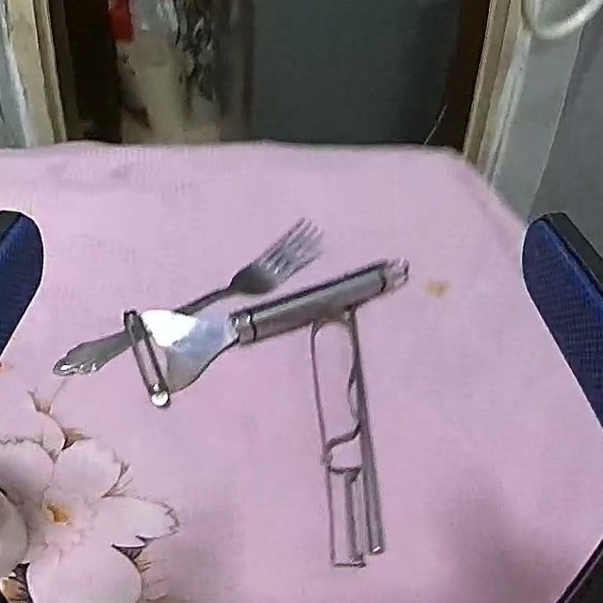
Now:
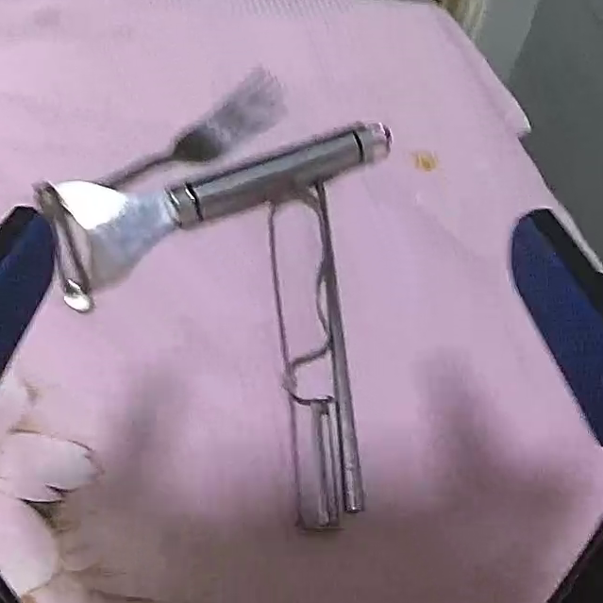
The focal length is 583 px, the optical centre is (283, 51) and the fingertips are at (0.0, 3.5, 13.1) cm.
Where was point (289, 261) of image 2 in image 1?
[327, 370]
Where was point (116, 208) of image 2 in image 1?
[187, 329]
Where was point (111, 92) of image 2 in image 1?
[181, 237]
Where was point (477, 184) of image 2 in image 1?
[480, 305]
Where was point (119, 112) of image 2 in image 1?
[188, 255]
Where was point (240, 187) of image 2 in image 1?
[287, 312]
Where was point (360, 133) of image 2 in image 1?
[384, 268]
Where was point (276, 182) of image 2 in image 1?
[315, 308]
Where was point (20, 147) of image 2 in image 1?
[106, 282]
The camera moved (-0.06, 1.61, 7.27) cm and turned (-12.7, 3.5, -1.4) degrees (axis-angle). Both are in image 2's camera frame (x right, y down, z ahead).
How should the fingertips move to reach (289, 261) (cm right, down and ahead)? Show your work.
Same point in image 1: (327, 370)
Lens distortion: too large to triangulate
Estimated depth ≈ 23.4 cm
Right of the camera ≈ 0.3 cm
Down from the camera ≈ 8.8 cm
Offset = (right, down, depth) - fingertips = (0.3, 8.8, 23.4) - (0.0, 3.5, 13.1) = (0.3, 5.3, 10.3) cm
Is that point where the fingertips would close? no
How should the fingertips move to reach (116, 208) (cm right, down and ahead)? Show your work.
Same point in image 1: (187, 329)
Lens distortion: large, but it has little effect on this depth
With the camera's turn undone = (187, 329) rotated by (12.7, -3.5, 1.4) degrees = (154, 183)
Disparity in x = 154 - 116 = 38 px
Pixels from centre = 154 - 283 = -129 px
Depth = (focal length * move right - pixels from centre * move ahead) / disparity = (583 * (-0.06) - (-129) * 7.27) / 38 = (-34.98 - (-937.83)) / 38 = 902.85 / 38 = 23.8 cm
Right of the camera ≈ -7.2 cm
Down from the camera ≈ 6.8 cm
Offset = (right, down, depth) - fingertips = (-7.2, 6.8, 23.8) - (0.0, 3.5, 13.1) = (-7.2, 3.3, 10.7) cm
Is that point where the fingertips would close? no
